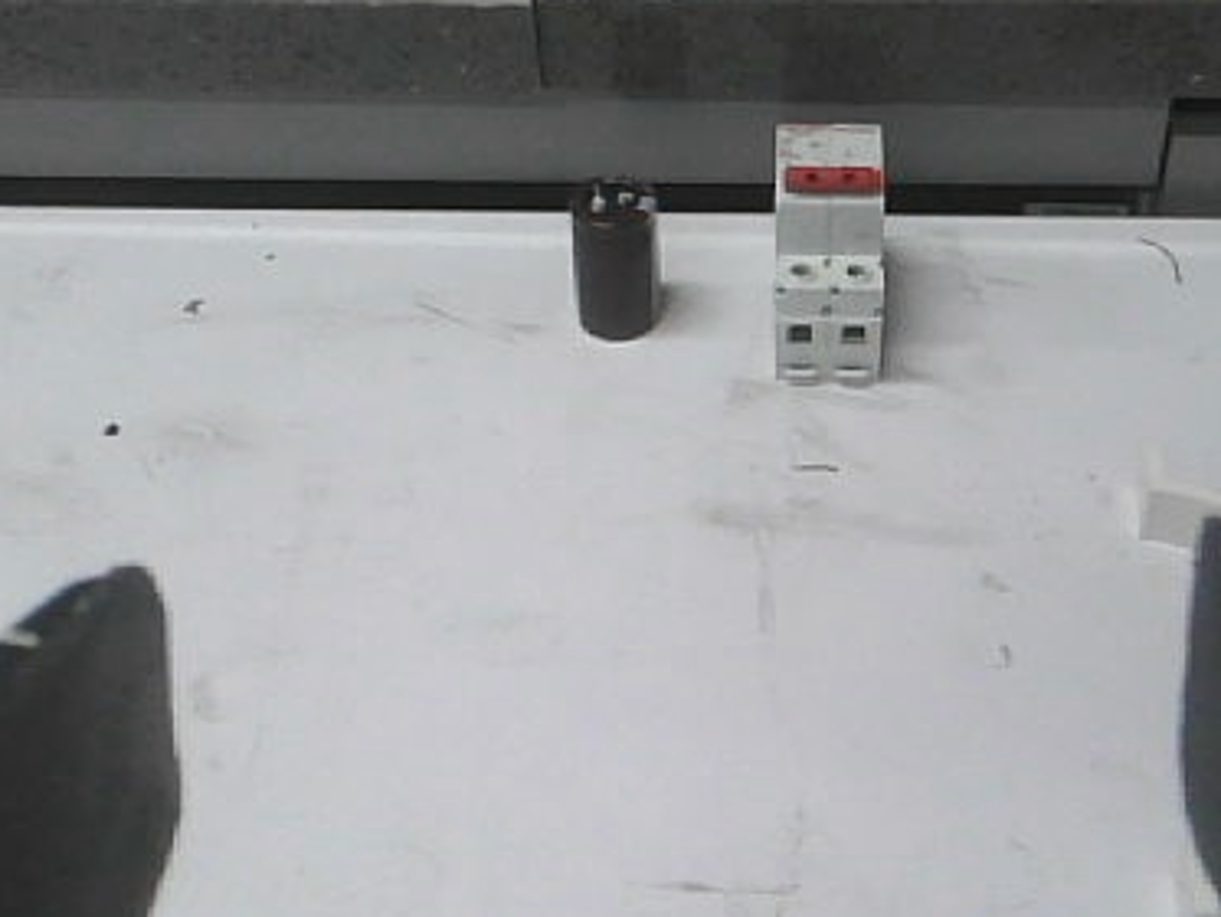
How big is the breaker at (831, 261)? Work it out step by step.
True span ≈ 8.5 cm
Edges: (831, 126), (831, 378)
Span in the image = 378 − 126 = 252 px
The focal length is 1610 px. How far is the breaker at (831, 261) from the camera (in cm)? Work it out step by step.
Distance from the camera = focal length × true span / span in the image = 1610 × 8.5 / 252 = 54.3 cm
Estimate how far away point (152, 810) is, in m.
0.110
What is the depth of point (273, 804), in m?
0.426
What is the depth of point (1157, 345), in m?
0.553
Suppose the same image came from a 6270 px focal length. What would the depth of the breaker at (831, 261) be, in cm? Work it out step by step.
Distance from the camera = focal length × true span / span in the image = 6270 × 8.5 / 252 = 211.5 cm
